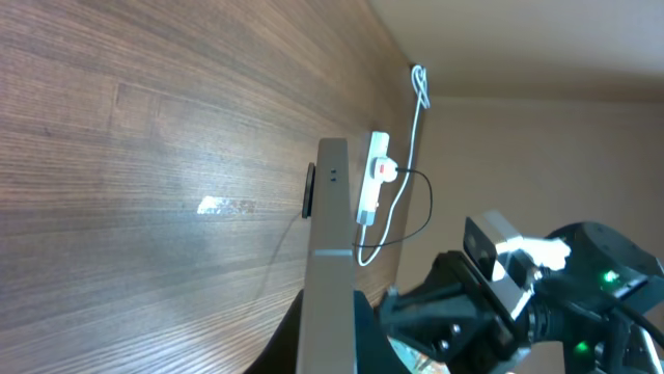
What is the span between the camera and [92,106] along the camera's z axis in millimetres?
250

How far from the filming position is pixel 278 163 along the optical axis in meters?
0.459

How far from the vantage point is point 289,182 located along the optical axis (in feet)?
1.602

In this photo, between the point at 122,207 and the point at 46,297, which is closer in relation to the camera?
the point at 46,297

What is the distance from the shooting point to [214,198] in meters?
0.368

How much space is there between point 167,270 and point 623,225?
3.481ft

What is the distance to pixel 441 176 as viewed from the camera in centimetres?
106.5

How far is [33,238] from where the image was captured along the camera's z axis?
231 millimetres

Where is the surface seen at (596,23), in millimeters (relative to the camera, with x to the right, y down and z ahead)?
(453, -282, 572)

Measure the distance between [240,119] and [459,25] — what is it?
1.636 feet

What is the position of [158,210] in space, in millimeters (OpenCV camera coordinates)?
(-162, 21, 310)

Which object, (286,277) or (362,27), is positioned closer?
(286,277)

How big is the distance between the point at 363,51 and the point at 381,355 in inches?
25.05

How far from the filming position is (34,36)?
0.215 meters

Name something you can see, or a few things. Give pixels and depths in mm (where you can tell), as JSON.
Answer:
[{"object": "phone", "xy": [308, 191]}, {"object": "socket", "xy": [374, 180], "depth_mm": 723}]

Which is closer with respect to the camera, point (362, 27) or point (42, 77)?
point (42, 77)

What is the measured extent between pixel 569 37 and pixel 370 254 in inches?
23.92

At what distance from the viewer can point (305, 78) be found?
48.1 cm
